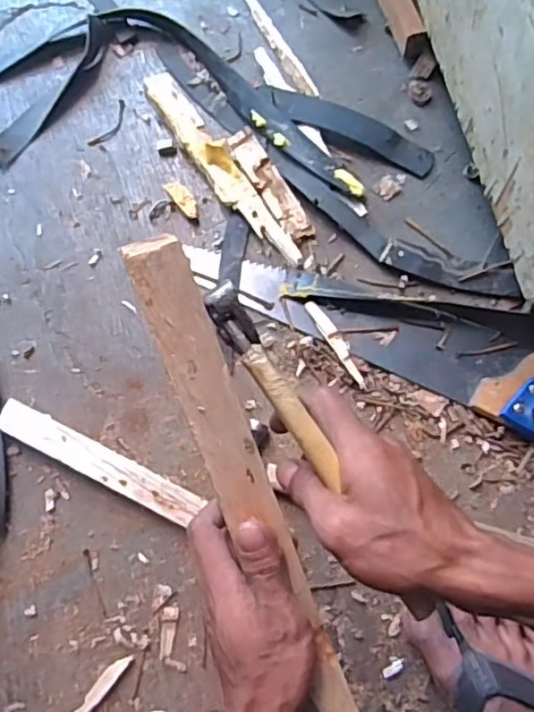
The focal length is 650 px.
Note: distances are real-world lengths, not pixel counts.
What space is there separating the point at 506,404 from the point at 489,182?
0.721 feet

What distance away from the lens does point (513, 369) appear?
643 millimetres

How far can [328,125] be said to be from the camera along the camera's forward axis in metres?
0.701

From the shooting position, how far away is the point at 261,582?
36.8cm

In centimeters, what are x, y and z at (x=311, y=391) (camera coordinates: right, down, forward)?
(2.8, 2.1, 39.4)

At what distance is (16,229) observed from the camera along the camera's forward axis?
710 mm

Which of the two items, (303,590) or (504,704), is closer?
(303,590)

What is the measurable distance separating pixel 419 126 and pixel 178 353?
503 mm

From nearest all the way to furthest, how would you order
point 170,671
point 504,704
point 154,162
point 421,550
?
point 421,550
point 504,704
point 170,671
point 154,162

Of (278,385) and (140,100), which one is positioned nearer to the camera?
(278,385)

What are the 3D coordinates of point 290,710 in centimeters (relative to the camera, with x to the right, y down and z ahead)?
(1.3, 19.7, 36.8)

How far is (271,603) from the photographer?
370 millimetres

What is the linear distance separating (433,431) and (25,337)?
16.96 inches

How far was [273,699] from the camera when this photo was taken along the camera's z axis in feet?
1.201

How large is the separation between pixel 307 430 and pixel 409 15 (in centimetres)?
55.8

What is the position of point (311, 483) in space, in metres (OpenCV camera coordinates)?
(0.026, 0.073, 0.374)

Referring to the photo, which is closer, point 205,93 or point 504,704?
point 504,704

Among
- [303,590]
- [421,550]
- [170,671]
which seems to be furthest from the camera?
[170,671]

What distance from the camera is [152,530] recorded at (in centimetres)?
62.9

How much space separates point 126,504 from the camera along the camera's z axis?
634 millimetres

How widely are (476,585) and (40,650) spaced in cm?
45.1

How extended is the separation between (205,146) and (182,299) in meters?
0.396

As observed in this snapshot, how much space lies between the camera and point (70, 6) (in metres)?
0.769
